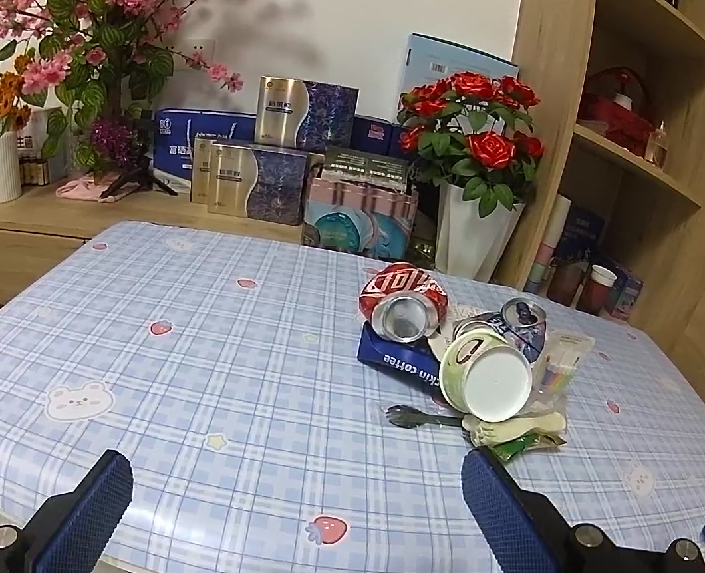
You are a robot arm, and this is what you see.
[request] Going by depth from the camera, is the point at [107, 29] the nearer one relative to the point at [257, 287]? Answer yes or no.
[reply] No.
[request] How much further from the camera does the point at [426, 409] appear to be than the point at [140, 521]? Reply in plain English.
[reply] Something like 18.1 centimetres.
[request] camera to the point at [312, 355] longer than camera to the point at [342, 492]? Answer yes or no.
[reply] Yes.
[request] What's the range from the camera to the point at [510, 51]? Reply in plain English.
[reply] Around 90.7 centimetres.
